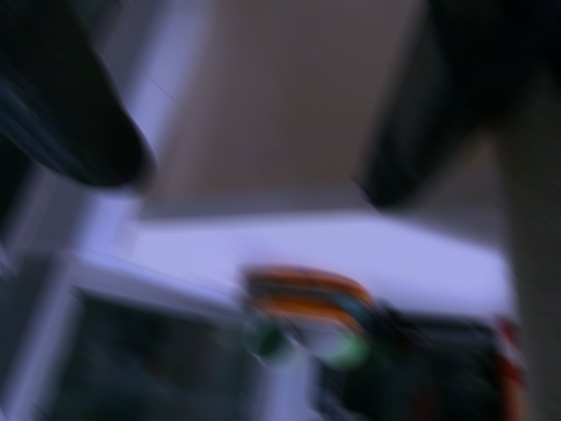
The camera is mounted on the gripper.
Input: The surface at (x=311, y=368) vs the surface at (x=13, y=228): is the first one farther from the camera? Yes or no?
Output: Yes.
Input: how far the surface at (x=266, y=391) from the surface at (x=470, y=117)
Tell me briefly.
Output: Estimated: 95.8 cm.
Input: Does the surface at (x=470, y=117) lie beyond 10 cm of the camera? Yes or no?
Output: No.
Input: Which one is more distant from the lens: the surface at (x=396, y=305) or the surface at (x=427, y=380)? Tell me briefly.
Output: The surface at (x=427, y=380).
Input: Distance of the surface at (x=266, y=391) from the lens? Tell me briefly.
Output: Around 89.6 cm.
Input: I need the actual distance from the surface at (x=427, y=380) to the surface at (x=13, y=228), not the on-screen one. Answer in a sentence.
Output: The distance is about 98.2 cm.
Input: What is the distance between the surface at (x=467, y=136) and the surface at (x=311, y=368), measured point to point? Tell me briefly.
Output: Estimated: 109.4 cm.
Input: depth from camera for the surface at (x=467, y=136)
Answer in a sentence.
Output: The camera is 6.6 cm from the surface at (x=467, y=136).
